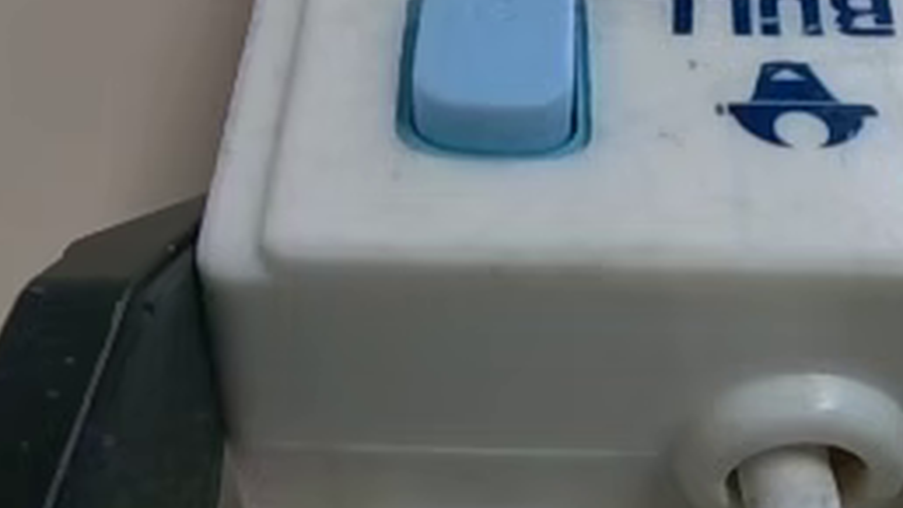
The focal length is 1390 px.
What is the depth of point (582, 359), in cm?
9.0
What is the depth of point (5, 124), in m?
0.136
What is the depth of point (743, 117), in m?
0.093
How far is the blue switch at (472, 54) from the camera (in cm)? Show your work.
Physical size ≈ 1.1 cm
Edges: (411, 54), (582, 54)
Size in pixels = 582 - 411 = 171 px
Depth = focal length × physical size / size in pixels = 1390 × 1.1 / 171 = 8.9 cm
